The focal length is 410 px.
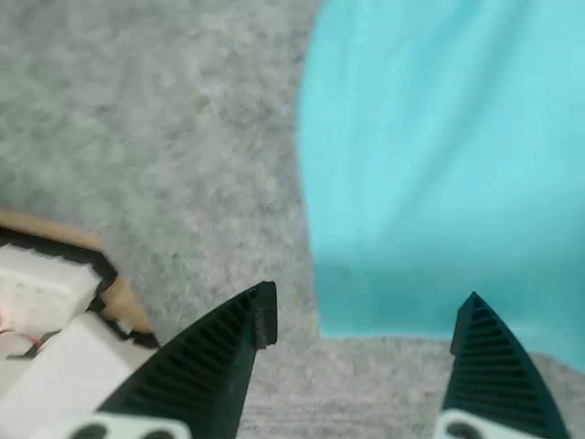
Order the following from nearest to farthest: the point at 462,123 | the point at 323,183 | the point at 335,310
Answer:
the point at 462,123 < the point at 323,183 < the point at 335,310

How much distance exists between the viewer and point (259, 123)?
125 millimetres

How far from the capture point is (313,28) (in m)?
0.106

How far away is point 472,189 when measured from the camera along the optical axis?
0.389 feet

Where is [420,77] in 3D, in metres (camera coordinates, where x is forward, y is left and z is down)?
(0.106, -0.031, -0.036)

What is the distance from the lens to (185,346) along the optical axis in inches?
3.81

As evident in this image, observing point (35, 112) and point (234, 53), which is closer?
point (234, 53)

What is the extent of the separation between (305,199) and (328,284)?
0.037 meters

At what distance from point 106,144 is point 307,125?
75 millimetres

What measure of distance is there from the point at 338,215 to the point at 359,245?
0.013 meters

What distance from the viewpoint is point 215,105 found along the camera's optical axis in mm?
126

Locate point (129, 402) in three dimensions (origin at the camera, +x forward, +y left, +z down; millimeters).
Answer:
(79, 33, 35)

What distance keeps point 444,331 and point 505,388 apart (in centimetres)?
6.7

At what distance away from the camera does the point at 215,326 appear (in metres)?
0.107

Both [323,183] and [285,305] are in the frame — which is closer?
[323,183]

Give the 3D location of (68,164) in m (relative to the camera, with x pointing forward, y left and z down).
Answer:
(0.158, 0.089, -0.021)

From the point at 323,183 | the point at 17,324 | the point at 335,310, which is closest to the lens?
the point at 323,183

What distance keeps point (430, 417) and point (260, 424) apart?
3.82 inches

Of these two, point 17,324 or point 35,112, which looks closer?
point 35,112

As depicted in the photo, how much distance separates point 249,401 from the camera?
8.64 inches

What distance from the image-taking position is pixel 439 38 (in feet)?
0.327

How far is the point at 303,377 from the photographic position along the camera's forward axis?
0.633 ft
